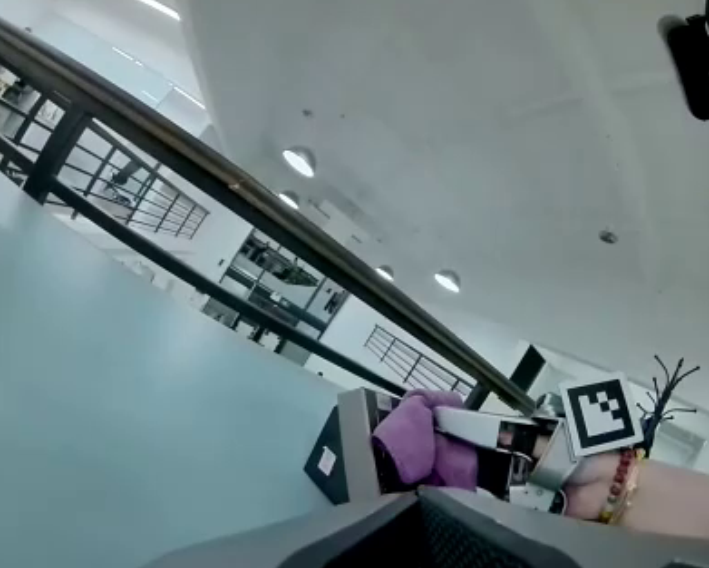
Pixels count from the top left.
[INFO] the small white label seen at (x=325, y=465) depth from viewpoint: 214 mm
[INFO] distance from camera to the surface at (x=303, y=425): 339 mm
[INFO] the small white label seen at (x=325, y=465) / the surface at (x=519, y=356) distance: 5454 mm
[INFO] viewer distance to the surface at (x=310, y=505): 192 mm
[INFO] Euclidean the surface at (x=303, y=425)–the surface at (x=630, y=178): 3455 mm
